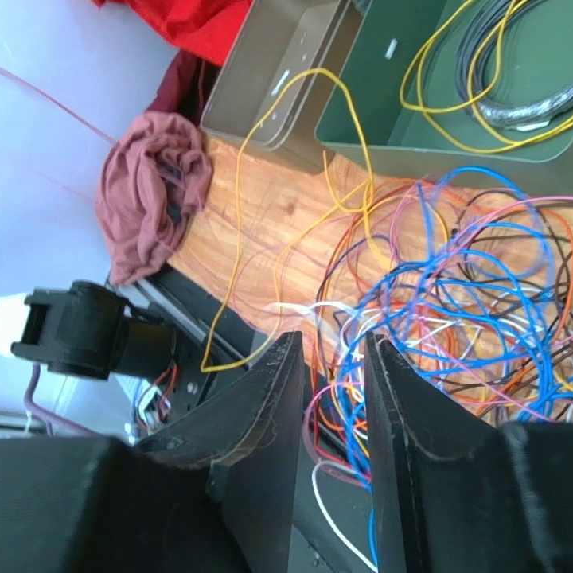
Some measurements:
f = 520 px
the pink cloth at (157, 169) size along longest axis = 213 millimetres
